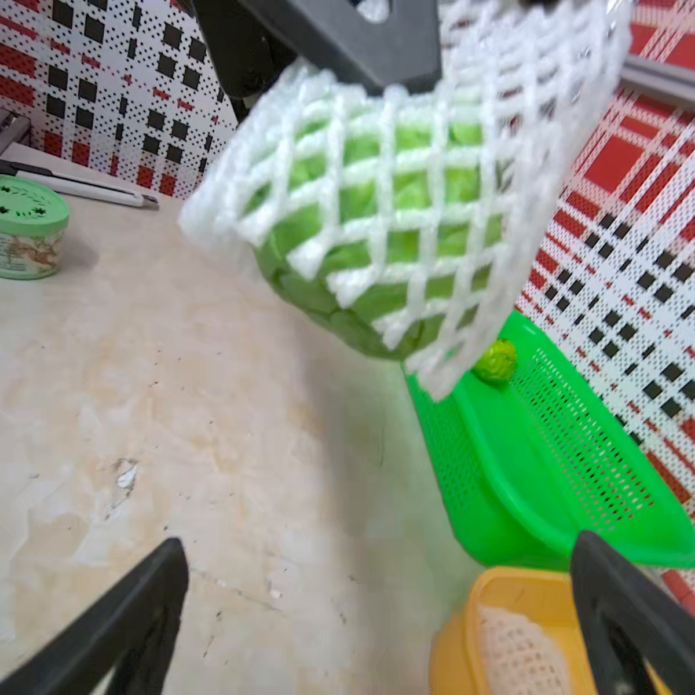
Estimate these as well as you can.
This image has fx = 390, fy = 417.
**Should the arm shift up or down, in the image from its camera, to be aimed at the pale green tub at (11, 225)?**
I'd say up.

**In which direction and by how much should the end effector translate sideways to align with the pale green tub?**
I'd say 10.9 inches left.

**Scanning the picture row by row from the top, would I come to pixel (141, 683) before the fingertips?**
No.

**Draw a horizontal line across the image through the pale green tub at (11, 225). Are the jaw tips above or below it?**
In the image, the jaw tips are below the pale green tub at (11, 225).

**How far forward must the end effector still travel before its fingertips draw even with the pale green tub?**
About 9.4 inches along the axis.

